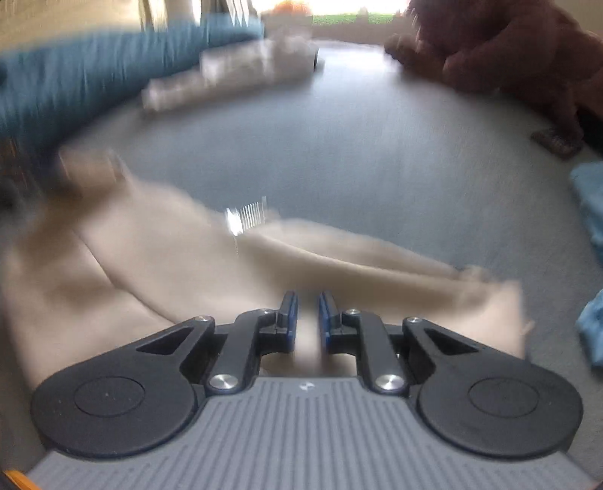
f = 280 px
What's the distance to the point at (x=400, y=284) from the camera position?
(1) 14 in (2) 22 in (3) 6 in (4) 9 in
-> (3)
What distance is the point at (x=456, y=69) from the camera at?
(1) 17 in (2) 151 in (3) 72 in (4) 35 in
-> (1)
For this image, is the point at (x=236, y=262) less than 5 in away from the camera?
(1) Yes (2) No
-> (2)
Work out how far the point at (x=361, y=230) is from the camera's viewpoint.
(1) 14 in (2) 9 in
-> (2)
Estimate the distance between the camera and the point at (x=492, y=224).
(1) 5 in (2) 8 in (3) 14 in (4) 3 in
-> (2)
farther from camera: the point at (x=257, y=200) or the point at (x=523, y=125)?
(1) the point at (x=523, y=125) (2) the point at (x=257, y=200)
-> (1)
